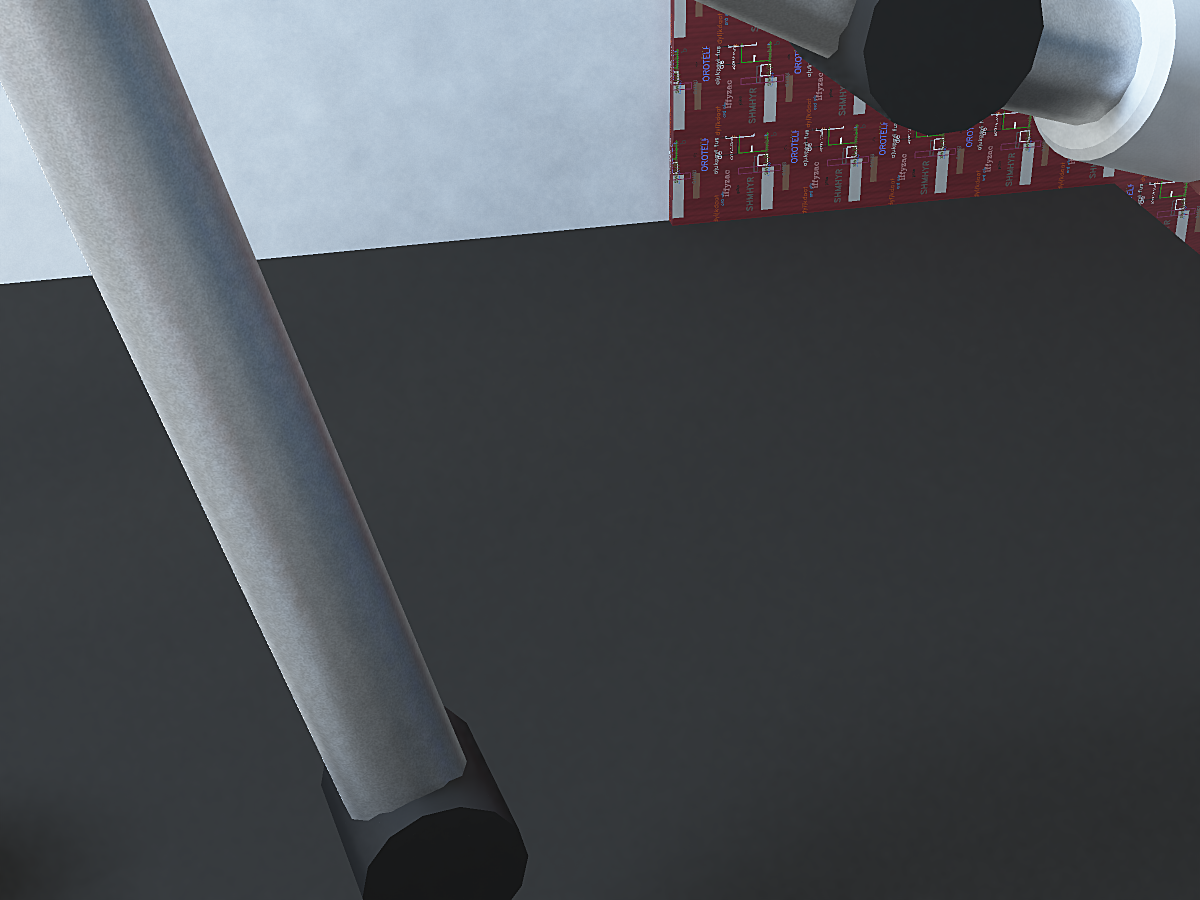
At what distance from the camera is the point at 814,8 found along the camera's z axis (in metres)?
0.526

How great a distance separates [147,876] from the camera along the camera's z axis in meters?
0.796

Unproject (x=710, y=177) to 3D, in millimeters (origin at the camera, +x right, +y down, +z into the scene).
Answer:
(76, -188, 1361)

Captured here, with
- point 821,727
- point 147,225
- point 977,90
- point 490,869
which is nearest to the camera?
point 147,225

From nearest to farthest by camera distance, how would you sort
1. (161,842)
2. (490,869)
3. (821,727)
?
(490,869), (161,842), (821,727)

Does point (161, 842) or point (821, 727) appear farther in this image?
point (821, 727)

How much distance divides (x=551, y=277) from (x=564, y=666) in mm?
437

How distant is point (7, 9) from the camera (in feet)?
1.535

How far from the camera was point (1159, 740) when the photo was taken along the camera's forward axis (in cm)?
86.6

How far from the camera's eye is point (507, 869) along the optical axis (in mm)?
633

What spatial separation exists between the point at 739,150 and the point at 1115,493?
42.2 cm

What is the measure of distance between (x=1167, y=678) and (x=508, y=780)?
12.15 inches

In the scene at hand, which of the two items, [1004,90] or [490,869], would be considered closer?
[1004,90]

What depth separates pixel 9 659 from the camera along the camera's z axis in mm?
929

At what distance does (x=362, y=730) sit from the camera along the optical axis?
0.600 meters

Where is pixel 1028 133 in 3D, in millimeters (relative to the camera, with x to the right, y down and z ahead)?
(304, -225, 1398)

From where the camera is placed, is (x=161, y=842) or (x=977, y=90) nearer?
(x=977, y=90)

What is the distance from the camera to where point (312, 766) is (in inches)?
33.73

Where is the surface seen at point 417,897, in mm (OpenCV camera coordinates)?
(-58, 142, 626)

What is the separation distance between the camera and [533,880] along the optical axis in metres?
0.792

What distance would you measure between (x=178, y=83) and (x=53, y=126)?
1.37 inches

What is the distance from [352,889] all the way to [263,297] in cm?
33.5

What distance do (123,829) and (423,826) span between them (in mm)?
257
